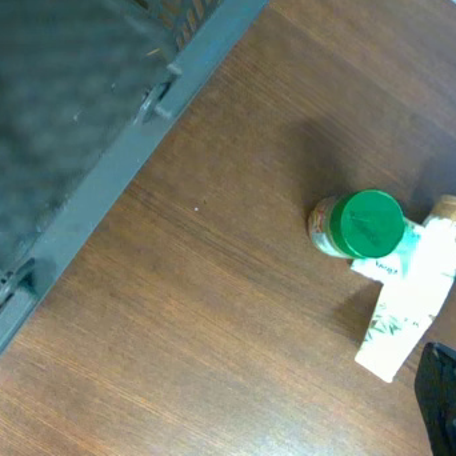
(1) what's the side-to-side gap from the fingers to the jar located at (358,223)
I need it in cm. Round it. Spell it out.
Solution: fourteen centimetres to the right
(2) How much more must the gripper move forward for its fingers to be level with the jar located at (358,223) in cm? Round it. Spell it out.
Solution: twenty-nine centimetres
